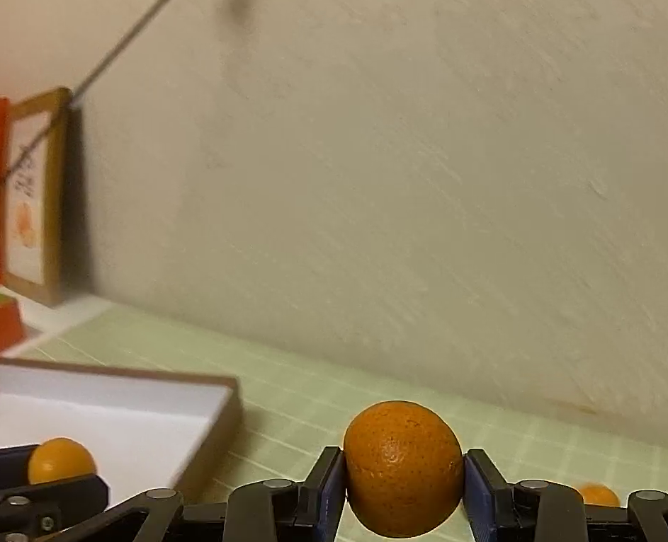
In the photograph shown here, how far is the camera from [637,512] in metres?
0.073

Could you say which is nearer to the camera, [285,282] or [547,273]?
[547,273]

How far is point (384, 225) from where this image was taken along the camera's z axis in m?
0.520

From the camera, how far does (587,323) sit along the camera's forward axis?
426 mm

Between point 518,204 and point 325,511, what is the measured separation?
1.291ft

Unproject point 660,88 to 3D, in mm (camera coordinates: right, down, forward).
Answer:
(252, -155, 347)

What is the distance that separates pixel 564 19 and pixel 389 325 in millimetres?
342

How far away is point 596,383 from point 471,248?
0.171 m

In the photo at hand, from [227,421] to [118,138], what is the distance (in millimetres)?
502

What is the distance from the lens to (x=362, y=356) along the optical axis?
1.872 feet

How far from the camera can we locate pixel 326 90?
0.519 meters

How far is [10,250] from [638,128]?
3.274ft

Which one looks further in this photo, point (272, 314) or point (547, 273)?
point (272, 314)

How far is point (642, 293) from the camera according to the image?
0.392 m

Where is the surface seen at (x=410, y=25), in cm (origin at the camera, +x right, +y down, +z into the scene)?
(6.4, -23.1, 45.4)

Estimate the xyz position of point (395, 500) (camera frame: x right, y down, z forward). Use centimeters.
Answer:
(1.4, 5.6, 12.0)

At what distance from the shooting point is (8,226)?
0.873 m

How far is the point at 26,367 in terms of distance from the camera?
0.490 metres

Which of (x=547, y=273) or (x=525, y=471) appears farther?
(x=547, y=273)

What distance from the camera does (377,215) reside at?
52.1 centimetres

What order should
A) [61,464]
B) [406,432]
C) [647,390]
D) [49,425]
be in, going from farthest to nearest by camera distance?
[49,425] → [647,390] → [61,464] → [406,432]

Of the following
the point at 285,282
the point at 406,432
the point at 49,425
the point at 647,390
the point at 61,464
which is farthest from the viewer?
the point at 285,282

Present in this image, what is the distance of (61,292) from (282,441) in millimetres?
614
